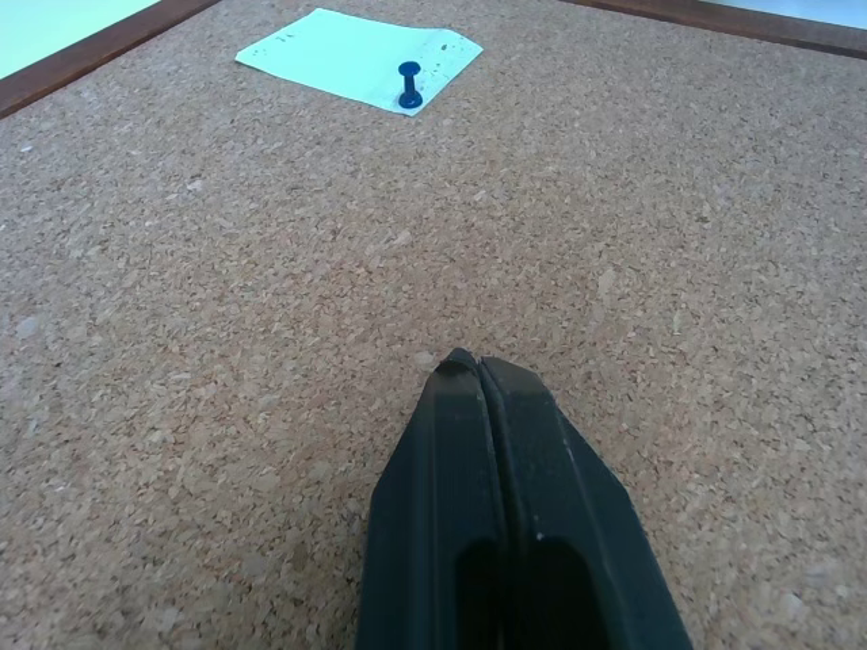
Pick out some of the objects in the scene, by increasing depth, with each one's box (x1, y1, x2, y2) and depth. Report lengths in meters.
1. cork board: [0, 0, 867, 650]; 0.122 m
2. blue push pin: [398, 61, 423, 108]; 0.168 m
3. light green paper: [236, 8, 482, 115]; 0.189 m

